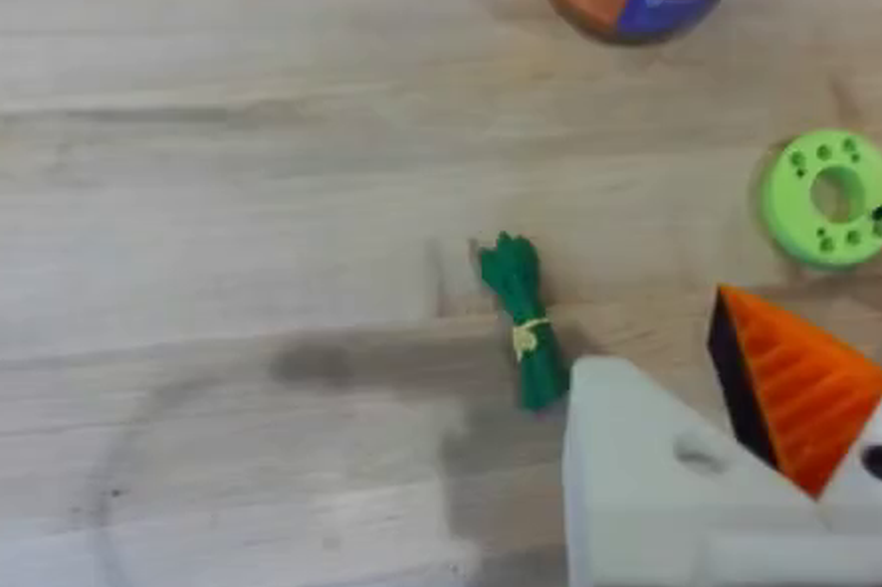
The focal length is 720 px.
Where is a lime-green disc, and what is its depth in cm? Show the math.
Location: (831, 154)
Opposite edges: (782, 150), (881, 249)
Span in pixels = sqrt((881 - 782)^2 + (249 - 150)^2) = 140 px
Actual span ≈ 8.8 cm
Distance = focal length * actual span / span in pixels = 720 * 8.8 / 140 = 45.3 cm
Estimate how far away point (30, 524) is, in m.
0.376
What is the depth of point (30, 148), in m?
0.406
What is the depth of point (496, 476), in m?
0.420
